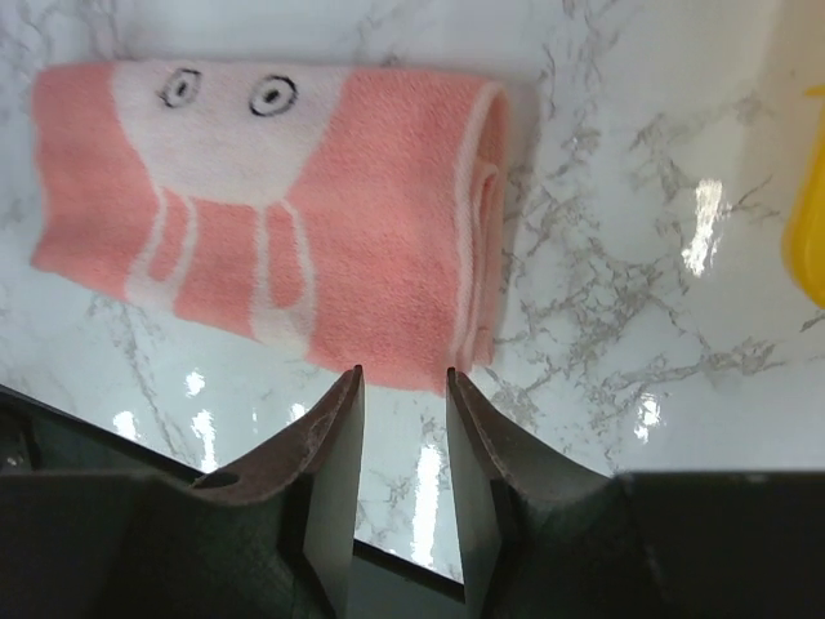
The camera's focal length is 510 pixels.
the yellow tray observed depth	0.111 m.
width (the towel)	0.117 m.
straight-line distance the yellow tray at column 803, row 239 to the towel at column 304, row 209	0.165 m.
